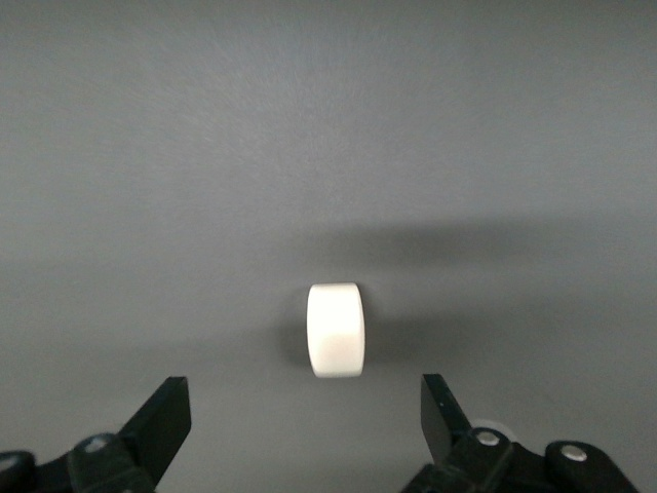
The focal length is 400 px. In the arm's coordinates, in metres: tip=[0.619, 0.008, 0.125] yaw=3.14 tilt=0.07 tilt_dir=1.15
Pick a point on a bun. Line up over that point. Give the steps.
Bun: pixel (336, 330)
Going straight down, the gripper lands at: (319, 327)
Offset right in the image ~ 0.011 m
Offset up in the image ~ -0.001 m
Image right, in the arm's axes = (cos(yaw), sin(yaw)) = (cos(3.14), sin(3.14)) = (-1.000, 0.002)
Image up, in the arm's axes = (-sin(yaw), cos(yaw)) = (-0.002, -1.000)
Move = offset right * image right + offset up * image up = 0.011 * (-1.000, 0.002) + (-0.001) * (-0.002, -1.000) = (-0.011, 0.001) m
Goal = tip + move = (0.619, 0.008) + (-0.011, 0.001) = (0.608, 0.009) m
Distance to move = sqrt((-0.011)**2 + 0.001**2) = 0.011 m
Already lined up (within 0.02 m)? 0.011 < 0.02, so yes
